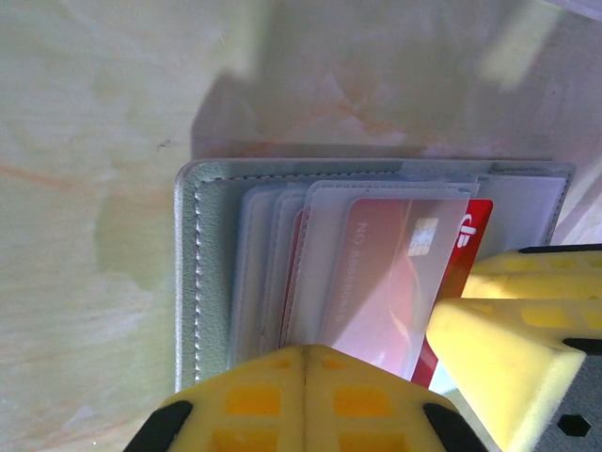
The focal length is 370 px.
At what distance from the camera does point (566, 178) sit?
145 mm

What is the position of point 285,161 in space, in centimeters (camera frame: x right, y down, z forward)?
(-0.3, -1.4, 7.9)

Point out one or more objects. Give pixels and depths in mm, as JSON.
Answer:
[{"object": "grey-blue card holder", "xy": [212, 265], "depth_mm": 77}, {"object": "red credit card", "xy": [475, 231], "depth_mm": 112}]

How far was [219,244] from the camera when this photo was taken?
7.6cm

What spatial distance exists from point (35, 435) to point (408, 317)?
95mm

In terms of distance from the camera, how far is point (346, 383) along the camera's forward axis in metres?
0.071

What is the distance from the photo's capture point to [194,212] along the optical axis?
0.235 ft

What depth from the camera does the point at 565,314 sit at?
0.306 ft

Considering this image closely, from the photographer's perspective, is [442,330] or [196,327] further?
[442,330]

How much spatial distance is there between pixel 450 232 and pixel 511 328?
29mm

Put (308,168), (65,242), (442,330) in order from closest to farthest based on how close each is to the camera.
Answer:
(65,242)
(308,168)
(442,330)

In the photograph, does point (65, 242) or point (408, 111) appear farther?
point (408, 111)

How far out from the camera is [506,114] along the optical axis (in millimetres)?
118

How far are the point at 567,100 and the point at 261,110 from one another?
126 millimetres

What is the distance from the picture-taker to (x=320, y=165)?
0.278ft

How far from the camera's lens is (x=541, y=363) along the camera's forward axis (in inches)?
3.28

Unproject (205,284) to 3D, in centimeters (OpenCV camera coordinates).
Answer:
(-2.0, 1.2, 7.8)

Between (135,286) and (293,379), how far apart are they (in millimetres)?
36
